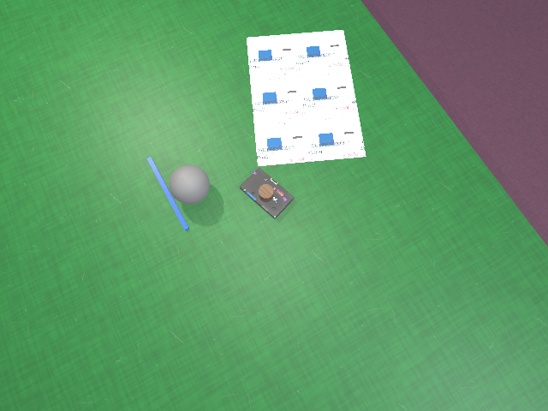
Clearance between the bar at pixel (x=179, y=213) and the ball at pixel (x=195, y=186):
0.015 m
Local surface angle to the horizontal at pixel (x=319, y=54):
0 deg
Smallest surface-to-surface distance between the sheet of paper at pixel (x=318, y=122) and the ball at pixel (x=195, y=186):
0.099 m
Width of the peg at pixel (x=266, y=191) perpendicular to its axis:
0.027 m
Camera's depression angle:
75 deg
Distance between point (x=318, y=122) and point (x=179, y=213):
0.322 m
